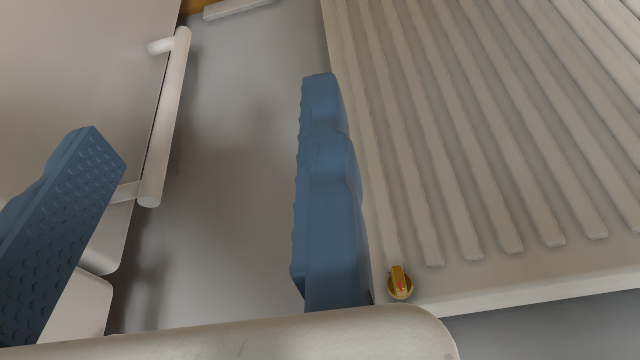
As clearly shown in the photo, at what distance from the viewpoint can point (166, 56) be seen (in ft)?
1.96

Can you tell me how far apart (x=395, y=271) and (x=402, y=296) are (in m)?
0.02

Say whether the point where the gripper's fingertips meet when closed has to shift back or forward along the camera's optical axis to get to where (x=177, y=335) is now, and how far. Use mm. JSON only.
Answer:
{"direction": "back", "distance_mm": 74}

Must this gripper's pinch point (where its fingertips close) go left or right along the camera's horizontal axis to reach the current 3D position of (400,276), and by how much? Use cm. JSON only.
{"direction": "right", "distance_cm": 6.9}

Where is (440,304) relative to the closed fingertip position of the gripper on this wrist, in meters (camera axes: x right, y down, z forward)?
(0.108, 0.134, 0.193)

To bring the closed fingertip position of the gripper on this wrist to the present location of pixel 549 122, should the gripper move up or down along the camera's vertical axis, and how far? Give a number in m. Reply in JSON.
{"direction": "up", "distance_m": 0.032}

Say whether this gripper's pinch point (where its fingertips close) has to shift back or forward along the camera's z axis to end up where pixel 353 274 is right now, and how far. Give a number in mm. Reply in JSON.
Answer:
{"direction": "back", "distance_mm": 64}

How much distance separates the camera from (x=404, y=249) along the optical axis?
0.35m

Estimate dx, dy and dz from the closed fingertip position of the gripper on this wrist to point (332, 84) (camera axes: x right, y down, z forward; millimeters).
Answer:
(8, -3, -16)

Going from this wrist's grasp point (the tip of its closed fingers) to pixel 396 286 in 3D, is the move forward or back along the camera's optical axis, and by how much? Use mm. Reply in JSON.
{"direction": "forward", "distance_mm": 169}

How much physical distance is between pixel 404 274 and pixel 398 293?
22 millimetres

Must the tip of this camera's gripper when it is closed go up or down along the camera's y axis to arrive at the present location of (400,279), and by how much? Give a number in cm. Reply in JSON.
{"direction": "down", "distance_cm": 10.7}

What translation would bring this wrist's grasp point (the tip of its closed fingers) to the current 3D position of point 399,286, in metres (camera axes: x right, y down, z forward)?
(0.067, 0.112, 0.168)

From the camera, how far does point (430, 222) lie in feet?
1.17

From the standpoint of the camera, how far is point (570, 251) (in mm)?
317

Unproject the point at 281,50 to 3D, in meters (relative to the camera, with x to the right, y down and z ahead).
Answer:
(-0.073, -0.245, 0.720)

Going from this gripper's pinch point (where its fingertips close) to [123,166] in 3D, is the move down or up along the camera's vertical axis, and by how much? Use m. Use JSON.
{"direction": "down", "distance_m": 0.022}

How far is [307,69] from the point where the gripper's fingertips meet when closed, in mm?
562

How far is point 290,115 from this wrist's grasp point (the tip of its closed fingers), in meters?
0.49

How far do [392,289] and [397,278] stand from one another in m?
0.02
